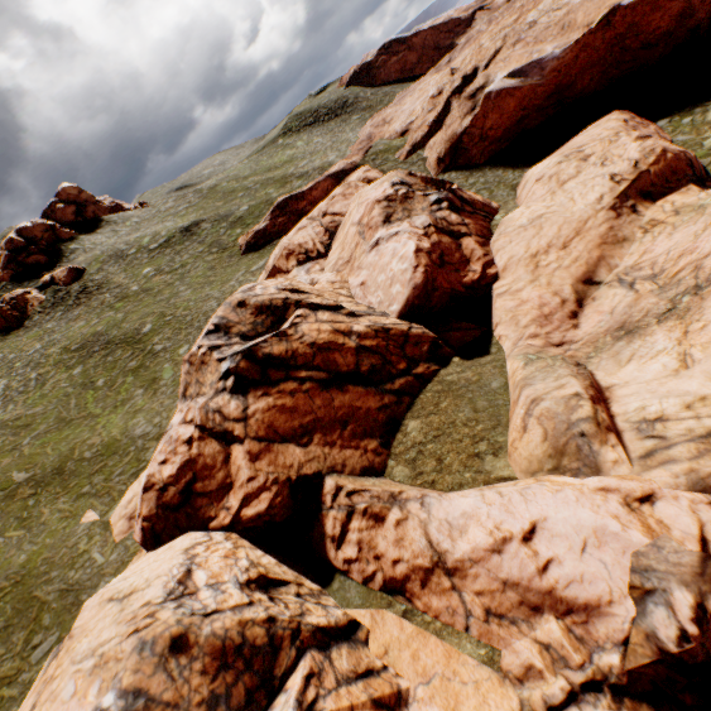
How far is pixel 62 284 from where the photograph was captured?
4924cm

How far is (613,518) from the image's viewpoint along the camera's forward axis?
12.4 meters

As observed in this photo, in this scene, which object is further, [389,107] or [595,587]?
[389,107]

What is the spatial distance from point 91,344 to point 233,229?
20.8 metres

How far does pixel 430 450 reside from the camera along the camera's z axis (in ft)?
61.2

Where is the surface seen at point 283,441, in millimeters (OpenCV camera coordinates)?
(-3251, 3825, 18178)

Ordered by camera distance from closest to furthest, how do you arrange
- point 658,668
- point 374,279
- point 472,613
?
1. point 658,668
2. point 472,613
3. point 374,279

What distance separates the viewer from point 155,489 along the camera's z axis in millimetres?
17480

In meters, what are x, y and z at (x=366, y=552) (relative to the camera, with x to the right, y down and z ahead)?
(0.42, 7.59, 15.89)

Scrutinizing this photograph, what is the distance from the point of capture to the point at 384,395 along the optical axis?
67.3 ft

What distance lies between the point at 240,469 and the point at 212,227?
41.8m

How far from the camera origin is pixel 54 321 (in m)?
46.1

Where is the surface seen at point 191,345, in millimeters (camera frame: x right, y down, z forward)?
(-13416, -866, 32606)

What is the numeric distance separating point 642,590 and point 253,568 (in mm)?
11988

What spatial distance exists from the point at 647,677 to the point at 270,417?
48.6 ft

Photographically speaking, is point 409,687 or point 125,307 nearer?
point 409,687

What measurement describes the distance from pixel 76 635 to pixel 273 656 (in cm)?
645

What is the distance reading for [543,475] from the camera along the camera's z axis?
15265 millimetres

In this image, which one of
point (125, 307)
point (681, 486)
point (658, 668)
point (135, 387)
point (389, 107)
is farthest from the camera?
point (389, 107)

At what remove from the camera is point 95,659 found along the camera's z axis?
1153 cm

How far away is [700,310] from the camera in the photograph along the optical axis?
15949mm

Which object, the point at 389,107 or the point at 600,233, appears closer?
the point at 600,233

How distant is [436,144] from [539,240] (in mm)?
23678
